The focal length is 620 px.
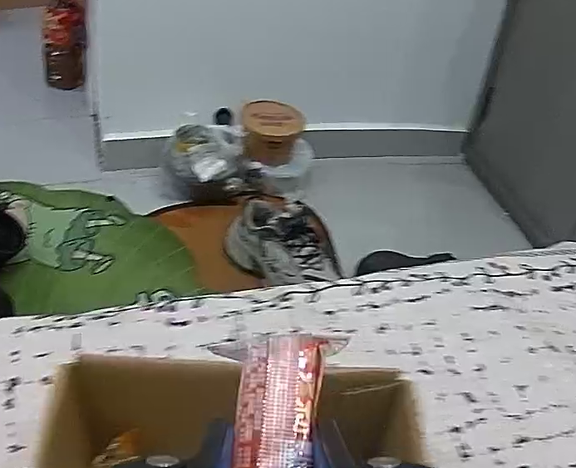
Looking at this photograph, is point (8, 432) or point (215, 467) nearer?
point (215, 467)

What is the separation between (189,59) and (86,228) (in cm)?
41.9

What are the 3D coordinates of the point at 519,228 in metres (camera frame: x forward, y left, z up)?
(1.392, -0.546, 0.020)

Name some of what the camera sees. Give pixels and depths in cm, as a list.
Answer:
- long red-orange snack packet (281,431): 14.1 cm
- green mat (81,248): 111.2 cm
- bottle (65,41): 149.4 cm
- open cardboard box (69,415): 24.7 cm

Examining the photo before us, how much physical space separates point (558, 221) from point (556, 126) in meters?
0.208

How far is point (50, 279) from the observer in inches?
40.75

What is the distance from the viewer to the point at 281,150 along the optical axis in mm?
1265

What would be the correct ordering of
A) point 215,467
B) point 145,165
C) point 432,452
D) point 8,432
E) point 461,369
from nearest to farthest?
point 215,467 < point 8,432 < point 432,452 < point 461,369 < point 145,165

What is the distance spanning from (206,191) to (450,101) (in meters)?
0.680

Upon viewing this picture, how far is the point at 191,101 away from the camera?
4.401 ft

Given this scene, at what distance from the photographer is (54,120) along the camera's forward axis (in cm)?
146.6

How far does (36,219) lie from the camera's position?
1.169 metres

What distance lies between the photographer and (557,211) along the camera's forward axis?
50.16 inches

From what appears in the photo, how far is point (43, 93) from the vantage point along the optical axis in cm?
157.3

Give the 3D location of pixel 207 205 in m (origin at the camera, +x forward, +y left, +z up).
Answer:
(1.254, 0.163, 0.058)

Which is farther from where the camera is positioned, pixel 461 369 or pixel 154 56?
pixel 154 56

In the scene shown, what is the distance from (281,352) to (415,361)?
0.856ft

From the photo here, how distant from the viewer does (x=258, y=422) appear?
5.60 inches
